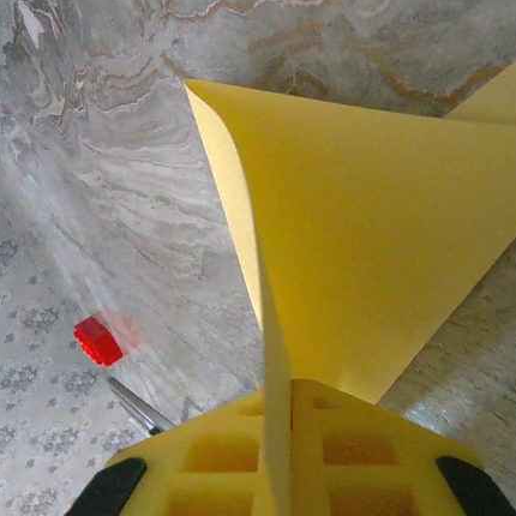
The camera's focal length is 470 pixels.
the paper at 373,215 distance (gripper tips) (millimetres) = 41
